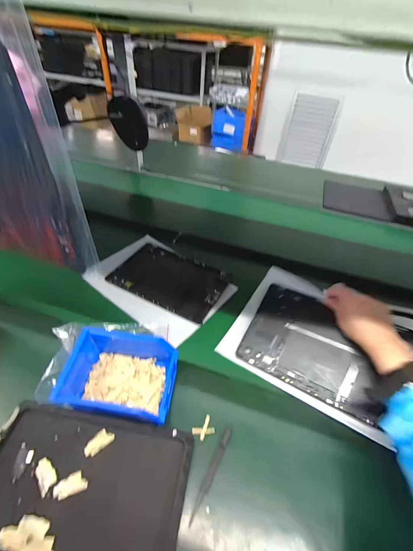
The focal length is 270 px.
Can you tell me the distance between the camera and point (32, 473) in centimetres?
32.3

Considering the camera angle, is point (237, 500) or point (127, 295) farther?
point (127, 295)

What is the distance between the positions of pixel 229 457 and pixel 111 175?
3.493ft

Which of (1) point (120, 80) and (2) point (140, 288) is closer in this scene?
(2) point (140, 288)

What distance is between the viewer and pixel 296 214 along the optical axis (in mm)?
1173

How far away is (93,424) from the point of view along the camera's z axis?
36.2 cm

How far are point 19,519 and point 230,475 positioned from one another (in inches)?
9.52

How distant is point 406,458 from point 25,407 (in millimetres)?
478

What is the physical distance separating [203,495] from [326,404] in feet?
0.68

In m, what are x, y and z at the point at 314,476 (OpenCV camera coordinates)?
(0.136, 0.254, 0.330)

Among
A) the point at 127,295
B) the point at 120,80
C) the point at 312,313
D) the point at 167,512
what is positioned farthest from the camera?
the point at 120,80

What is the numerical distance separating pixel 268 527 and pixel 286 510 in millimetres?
28

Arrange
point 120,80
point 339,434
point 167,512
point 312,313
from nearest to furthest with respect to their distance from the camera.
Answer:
1. point 167,512
2. point 339,434
3. point 312,313
4. point 120,80

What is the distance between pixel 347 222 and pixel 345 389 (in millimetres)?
789

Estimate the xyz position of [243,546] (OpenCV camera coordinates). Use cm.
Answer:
(4.1, 30.2, 28.9)

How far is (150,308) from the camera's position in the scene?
52.4 cm

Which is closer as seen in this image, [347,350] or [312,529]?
[312,529]

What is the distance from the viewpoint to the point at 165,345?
409 mm

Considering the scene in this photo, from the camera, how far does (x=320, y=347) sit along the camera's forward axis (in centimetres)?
43.1

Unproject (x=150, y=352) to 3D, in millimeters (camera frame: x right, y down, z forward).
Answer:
(-93, 128, 444)

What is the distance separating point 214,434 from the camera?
36.8 cm

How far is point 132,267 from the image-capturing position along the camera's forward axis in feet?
2.10

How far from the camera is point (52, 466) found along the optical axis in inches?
12.85
